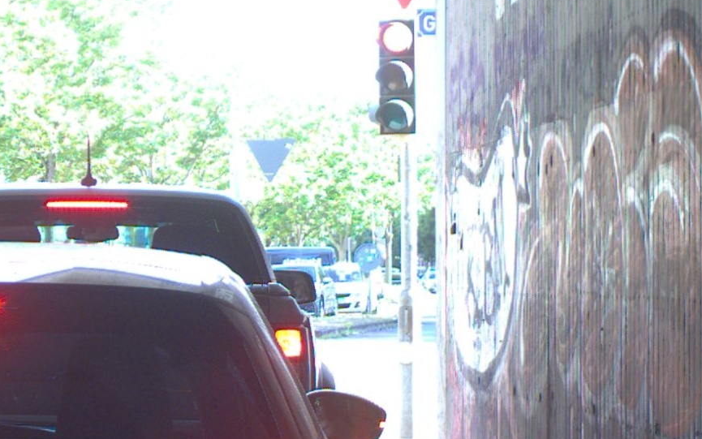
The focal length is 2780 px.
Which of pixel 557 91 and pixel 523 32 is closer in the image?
pixel 557 91

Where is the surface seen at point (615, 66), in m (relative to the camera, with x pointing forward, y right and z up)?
(10.91, 1.03, 0.59)

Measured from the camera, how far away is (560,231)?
481 inches

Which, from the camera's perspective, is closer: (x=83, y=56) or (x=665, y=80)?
(x=665, y=80)

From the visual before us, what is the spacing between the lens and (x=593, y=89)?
37.5 ft

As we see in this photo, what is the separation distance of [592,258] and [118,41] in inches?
2715

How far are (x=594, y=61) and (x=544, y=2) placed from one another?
145 cm

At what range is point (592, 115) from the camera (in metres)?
11.4

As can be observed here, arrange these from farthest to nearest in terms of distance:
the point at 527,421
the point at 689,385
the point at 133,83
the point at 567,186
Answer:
1. the point at 133,83
2. the point at 527,421
3. the point at 567,186
4. the point at 689,385

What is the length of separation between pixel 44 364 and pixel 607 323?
6591 millimetres

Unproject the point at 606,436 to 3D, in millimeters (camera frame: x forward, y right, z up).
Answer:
(11175, 1021, -864)

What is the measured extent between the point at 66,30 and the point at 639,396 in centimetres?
5633

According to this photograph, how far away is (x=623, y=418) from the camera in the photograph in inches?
420

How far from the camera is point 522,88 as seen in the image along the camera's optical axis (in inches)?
538

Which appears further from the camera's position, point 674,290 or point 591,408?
point 591,408

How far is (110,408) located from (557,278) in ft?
25.6

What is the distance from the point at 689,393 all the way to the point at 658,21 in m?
1.40

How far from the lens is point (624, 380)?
10762 mm

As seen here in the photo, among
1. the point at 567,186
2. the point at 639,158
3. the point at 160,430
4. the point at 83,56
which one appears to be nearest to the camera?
the point at 160,430

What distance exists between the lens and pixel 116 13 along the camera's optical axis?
77858 millimetres

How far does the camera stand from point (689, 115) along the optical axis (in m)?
9.49

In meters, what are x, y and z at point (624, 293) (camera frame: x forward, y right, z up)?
(10.76, 1.05, -0.28)

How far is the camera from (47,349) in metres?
4.73
